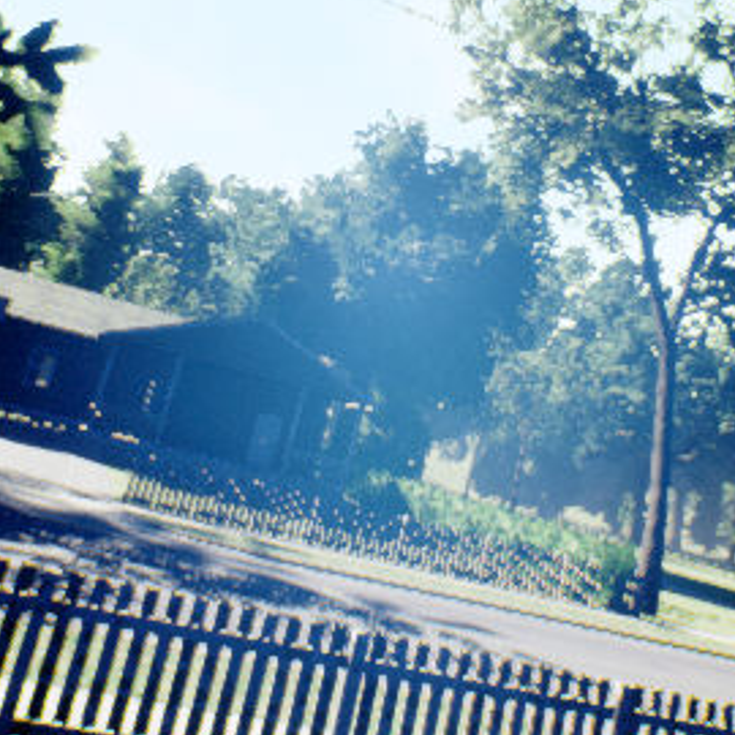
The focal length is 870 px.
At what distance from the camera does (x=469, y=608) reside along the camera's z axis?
67.4ft

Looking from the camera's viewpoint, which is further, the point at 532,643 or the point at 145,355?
the point at 145,355

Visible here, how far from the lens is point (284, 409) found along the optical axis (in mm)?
40284

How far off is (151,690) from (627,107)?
2385cm

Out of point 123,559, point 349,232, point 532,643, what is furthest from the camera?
point 349,232

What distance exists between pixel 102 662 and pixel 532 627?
1443 centimetres

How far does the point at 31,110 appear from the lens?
6114 millimetres

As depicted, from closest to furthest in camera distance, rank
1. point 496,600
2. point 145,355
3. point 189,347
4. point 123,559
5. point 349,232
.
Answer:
point 123,559
point 496,600
point 189,347
point 145,355
point 349,232

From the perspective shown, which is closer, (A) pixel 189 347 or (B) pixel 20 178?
(A) pixel 189 347

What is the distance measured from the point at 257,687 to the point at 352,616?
857cm

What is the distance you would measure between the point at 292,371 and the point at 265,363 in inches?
45.2

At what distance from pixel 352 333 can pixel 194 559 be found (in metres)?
36.6

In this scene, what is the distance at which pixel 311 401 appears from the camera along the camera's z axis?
1601 inches

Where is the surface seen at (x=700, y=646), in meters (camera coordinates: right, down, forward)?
(8.27, 6.63, 23.47)

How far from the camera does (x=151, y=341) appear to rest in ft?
110

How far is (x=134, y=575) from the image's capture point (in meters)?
14.5

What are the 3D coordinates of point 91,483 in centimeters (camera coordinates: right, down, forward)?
(-782, 301, 2570)

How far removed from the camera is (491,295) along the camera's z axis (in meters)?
50.4

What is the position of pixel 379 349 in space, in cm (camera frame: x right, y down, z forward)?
(68, -141, 5215)

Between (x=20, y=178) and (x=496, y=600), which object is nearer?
(x=496, y=600)

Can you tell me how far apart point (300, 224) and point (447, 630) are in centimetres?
3944

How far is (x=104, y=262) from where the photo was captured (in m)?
74.8

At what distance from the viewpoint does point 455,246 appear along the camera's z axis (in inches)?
1900
